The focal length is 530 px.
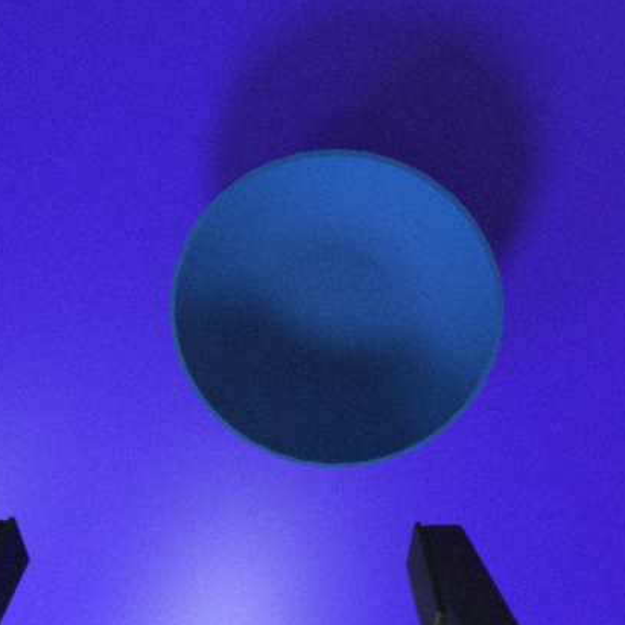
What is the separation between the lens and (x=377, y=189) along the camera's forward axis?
283 millimetres

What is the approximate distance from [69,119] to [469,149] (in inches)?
8.90

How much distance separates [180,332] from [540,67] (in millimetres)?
232

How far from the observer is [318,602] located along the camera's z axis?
396 mm

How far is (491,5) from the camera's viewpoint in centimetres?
27.8

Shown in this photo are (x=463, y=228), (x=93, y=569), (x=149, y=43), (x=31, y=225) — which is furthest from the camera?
(x=93, y=569)

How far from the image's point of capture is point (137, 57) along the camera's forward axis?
295mm

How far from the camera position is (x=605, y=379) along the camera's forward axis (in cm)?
32.8

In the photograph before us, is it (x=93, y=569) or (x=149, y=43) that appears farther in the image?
(x=93, y=569)

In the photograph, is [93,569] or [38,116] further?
[93,569]

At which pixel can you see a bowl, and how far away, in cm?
(336, 309), 32.4 cm

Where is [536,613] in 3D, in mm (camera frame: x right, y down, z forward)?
(164, 221, 383)

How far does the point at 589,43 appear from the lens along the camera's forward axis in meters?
0.28

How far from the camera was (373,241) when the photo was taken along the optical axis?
0.31 meters

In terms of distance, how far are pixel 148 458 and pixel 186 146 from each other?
0.703 ft

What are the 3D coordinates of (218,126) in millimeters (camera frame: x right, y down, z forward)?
(-53, -104, 302)

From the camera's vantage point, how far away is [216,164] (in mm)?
308

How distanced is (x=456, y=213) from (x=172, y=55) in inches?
6.87
